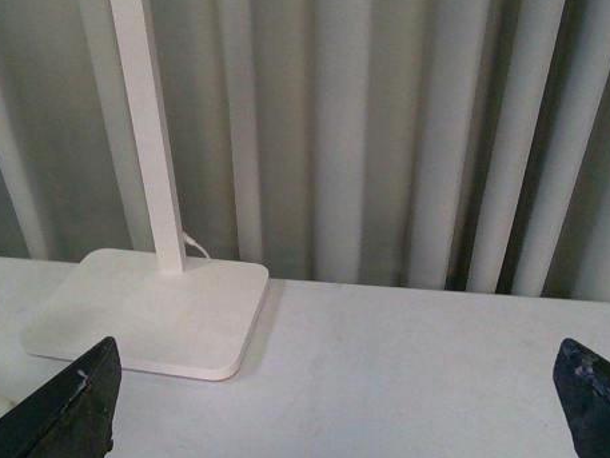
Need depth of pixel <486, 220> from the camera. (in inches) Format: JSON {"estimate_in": 21.7}
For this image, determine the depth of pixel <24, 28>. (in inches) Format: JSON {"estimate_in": 21.5}
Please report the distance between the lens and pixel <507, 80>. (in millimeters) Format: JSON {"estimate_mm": 481}
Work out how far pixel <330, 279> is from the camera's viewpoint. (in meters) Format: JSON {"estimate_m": 0.631}
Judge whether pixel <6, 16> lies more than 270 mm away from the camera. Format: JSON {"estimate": true}
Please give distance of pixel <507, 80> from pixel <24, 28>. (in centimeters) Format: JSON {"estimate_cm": 48.8}
